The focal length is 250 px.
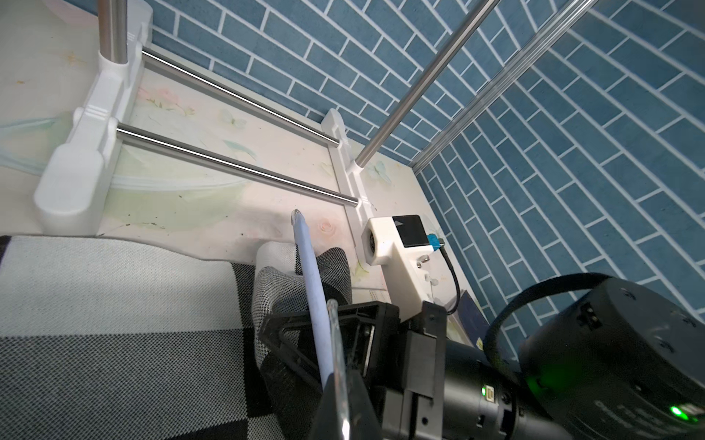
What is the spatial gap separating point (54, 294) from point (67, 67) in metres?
0.29

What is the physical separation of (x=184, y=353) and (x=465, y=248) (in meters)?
0.71

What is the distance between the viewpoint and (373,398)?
0.13 meters

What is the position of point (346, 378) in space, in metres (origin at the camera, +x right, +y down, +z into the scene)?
(0.001, 0.047, 0.087)

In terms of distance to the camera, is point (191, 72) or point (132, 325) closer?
point (132, 325)

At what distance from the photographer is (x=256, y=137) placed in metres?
0.44

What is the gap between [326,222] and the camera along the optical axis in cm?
43.7

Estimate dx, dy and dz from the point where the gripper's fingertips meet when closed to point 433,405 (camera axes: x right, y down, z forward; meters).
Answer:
(0.043, 0.026, 0.024)

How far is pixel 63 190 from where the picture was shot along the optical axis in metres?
0.20

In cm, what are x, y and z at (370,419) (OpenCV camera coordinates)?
(0.7, 4.7, 6.7)

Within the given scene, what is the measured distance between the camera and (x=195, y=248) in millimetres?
282

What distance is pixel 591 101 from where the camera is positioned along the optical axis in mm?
533

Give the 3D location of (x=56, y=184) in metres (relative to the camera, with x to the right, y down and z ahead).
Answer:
(-0.234, -0.040, 0.200)

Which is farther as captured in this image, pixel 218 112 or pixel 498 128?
pixel 498 128

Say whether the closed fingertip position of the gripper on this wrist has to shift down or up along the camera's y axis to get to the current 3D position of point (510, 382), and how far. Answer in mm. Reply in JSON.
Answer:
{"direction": "down", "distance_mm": 29}

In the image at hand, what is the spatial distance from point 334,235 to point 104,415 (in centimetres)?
32.3

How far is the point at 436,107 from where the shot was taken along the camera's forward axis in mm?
705

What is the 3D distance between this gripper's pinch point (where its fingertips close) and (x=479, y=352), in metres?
0.11

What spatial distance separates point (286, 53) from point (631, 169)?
0.71m

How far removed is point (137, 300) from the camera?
0.674 ft

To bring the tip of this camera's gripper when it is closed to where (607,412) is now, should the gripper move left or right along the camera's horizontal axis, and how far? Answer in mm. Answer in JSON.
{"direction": "right", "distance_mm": 112}

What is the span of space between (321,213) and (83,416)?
34.4cm

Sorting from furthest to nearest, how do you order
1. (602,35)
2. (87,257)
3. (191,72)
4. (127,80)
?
(602,35) > (191,72) > (127,80) > (87,257)

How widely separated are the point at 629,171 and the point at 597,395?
611 mm

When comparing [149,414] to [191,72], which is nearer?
[149,414]

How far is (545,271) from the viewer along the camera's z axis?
0.57 m

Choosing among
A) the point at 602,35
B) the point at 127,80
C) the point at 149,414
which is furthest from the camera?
the point at 602,35
